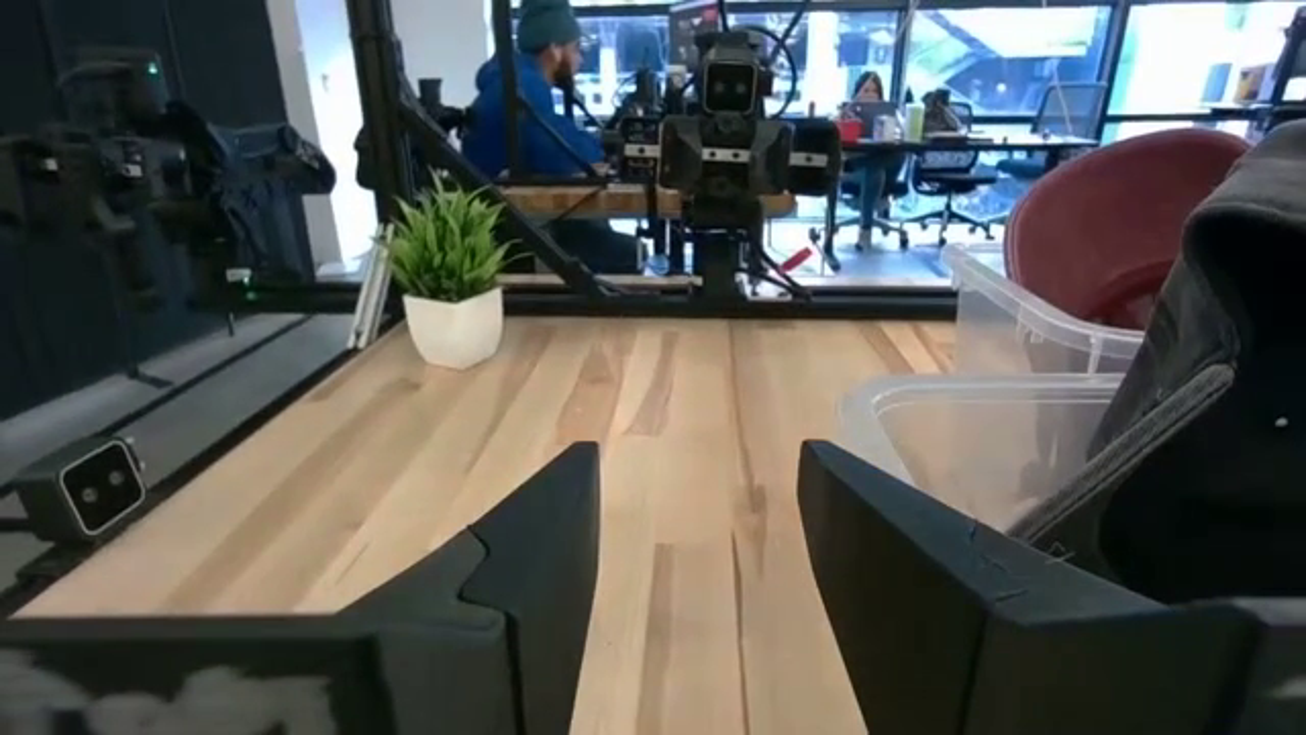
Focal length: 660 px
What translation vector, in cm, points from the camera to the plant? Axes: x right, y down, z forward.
(-17.9, -10.2, 59.1)
